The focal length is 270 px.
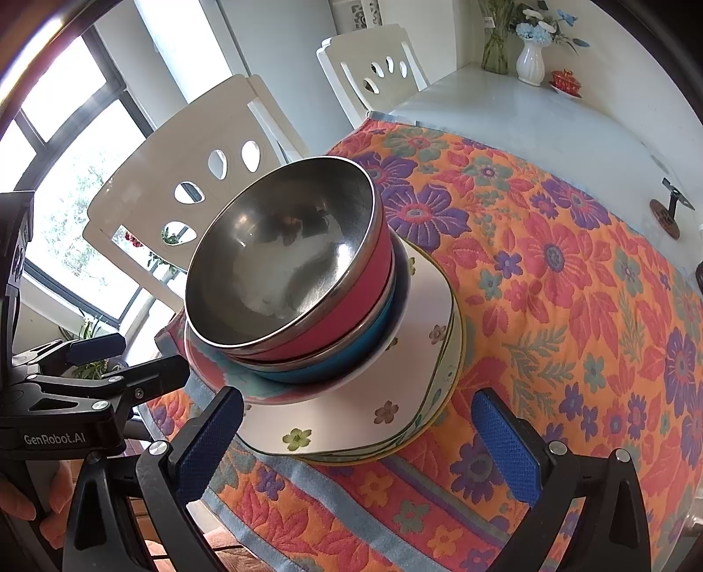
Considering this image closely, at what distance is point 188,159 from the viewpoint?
284 mm

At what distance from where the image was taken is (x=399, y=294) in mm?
135

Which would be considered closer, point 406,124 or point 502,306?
point 502,306

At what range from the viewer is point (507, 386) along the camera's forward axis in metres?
0.180

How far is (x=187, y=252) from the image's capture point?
332 millimetres

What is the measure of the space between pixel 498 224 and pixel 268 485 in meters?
0.323

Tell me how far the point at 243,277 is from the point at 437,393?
14.2 centimetres

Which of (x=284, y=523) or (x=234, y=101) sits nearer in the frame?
(x=284, y=523)

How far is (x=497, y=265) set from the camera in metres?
0.224

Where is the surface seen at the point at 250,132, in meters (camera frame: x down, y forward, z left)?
(-0.279, 0.337, 0.163)

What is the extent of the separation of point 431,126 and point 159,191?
0.413m

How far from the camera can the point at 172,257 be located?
0.316 m

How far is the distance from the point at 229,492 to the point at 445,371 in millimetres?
208

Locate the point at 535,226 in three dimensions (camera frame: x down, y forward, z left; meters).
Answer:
(-0.090, 0.235, -0.195)

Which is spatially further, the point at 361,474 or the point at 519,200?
the point at 519,200

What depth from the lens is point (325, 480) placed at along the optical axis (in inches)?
6.64

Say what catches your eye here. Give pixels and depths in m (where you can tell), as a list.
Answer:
- pink-and-teal plate (211,365): 0.130 m
- steel bowl (282,255): 0.158 m
- white vase (529,61)
- blue bowl (351,357): 0.123 m

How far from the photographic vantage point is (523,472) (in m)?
0.061
